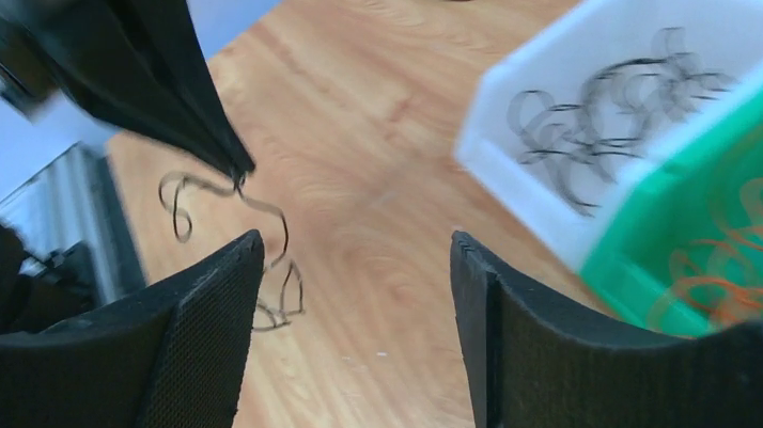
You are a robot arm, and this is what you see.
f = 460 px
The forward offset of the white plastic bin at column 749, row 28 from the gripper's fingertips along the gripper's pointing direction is 15.7 cm.
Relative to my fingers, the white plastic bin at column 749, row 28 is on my right.
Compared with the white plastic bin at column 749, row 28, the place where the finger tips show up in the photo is lower.
